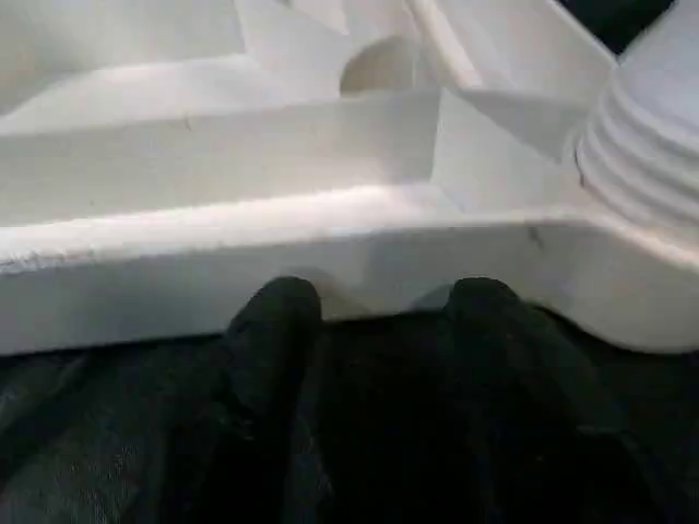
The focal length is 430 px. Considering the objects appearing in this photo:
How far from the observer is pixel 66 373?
0.138 metres

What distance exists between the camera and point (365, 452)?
0.364 ft

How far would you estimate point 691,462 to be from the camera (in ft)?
0.365

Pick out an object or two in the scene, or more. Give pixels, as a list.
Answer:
- socket [643, 154]

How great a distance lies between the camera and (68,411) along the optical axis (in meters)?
0.131

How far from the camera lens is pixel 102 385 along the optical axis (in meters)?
0.135

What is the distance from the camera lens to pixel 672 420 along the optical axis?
4.62 inches

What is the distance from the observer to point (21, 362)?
0.141 meters

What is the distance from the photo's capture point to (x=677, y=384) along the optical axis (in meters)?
0.122
